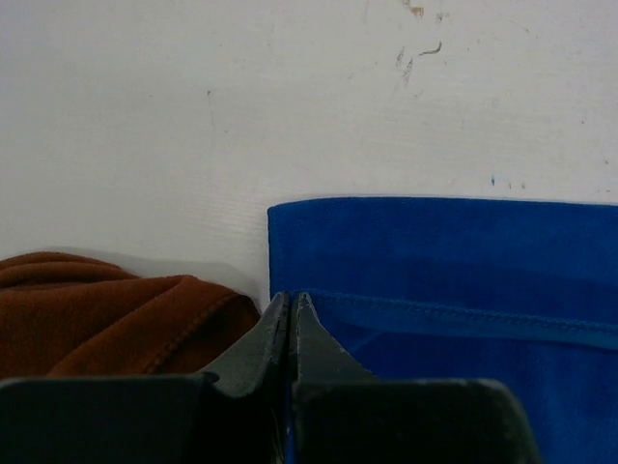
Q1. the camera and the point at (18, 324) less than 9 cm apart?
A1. no

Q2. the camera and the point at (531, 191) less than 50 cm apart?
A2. yes

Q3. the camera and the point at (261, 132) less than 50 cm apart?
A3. yes

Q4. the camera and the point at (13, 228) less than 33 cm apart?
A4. yes

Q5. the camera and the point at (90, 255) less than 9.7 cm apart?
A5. no

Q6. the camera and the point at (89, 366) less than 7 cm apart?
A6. no

